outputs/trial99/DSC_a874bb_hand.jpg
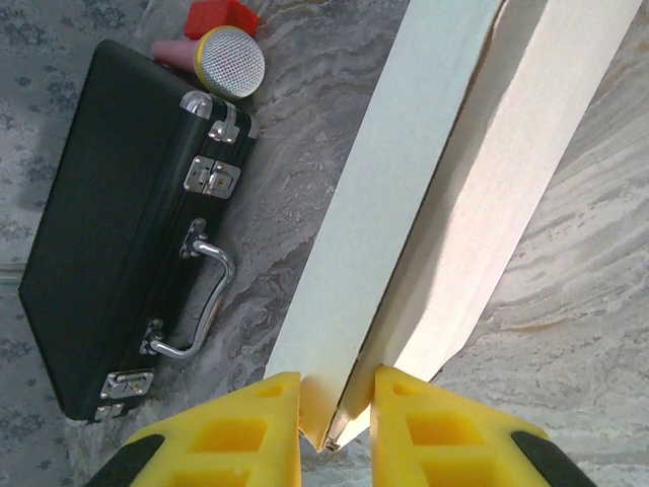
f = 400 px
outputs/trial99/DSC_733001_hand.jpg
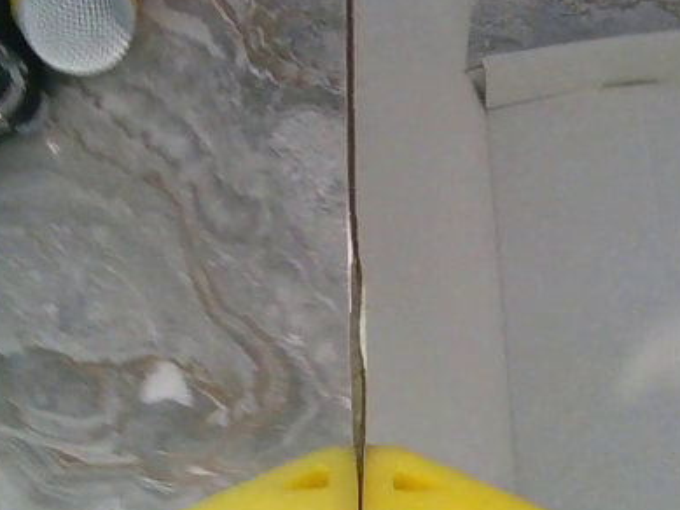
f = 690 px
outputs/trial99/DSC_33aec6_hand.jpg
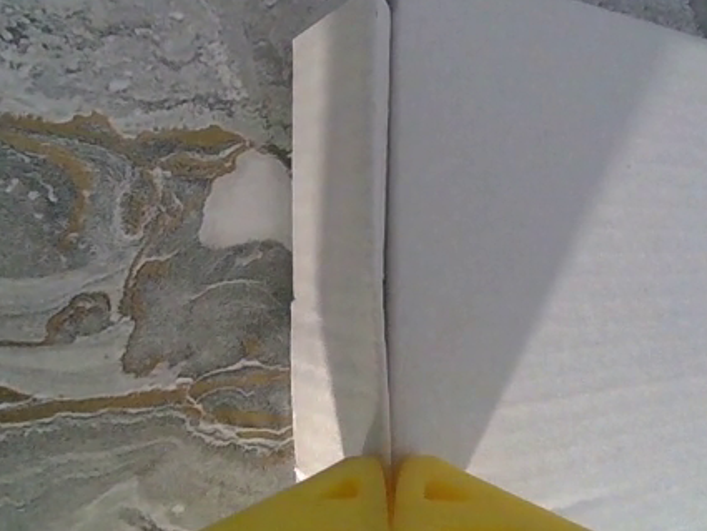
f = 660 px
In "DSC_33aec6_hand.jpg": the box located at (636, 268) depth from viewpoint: 12.7 cm
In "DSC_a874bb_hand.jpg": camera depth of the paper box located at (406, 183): 8.9 cm
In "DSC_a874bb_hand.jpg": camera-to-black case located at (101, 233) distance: 31.9 cm
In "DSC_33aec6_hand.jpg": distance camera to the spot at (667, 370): 13.4 cm
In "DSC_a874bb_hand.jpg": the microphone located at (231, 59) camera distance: 28.9 cm
